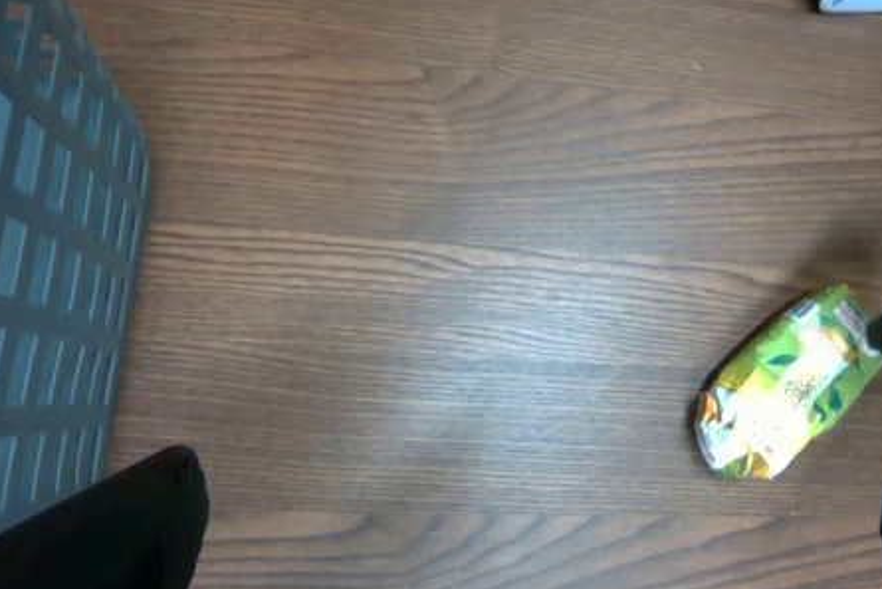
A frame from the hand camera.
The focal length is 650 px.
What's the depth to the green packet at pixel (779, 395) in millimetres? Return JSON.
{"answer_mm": 386}
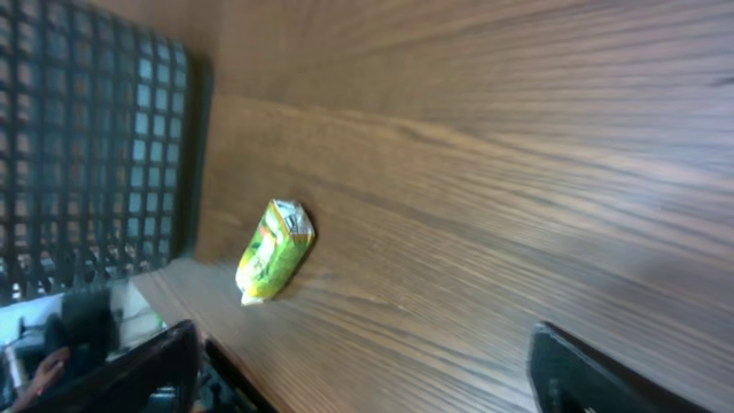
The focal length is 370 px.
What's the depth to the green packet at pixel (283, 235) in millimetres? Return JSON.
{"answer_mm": 386}
